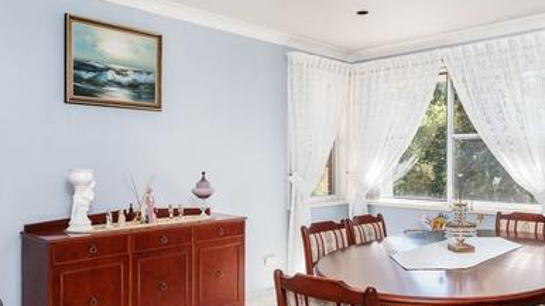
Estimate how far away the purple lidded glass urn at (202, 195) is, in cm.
368.6
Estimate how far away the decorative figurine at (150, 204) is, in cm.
334.0
